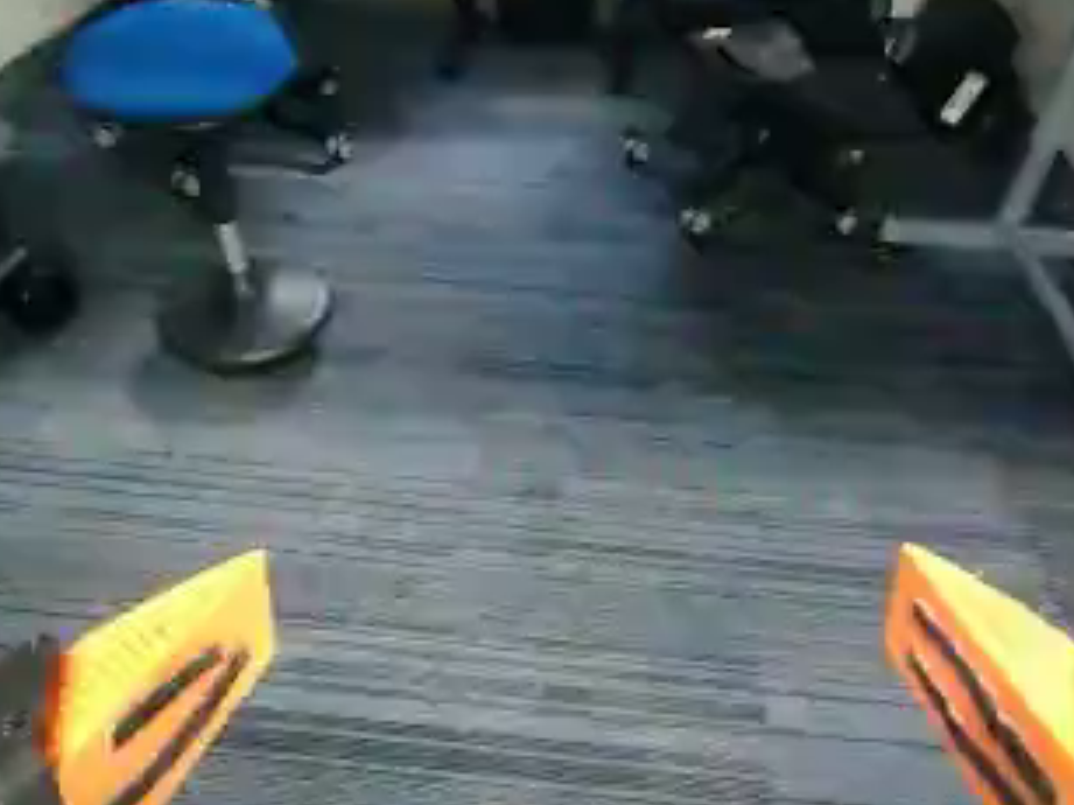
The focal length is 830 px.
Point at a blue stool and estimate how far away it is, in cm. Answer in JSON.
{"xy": [166, 68], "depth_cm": 116.8}
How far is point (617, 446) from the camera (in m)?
1.416
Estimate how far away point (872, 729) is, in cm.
106.3
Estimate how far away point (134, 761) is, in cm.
13.8
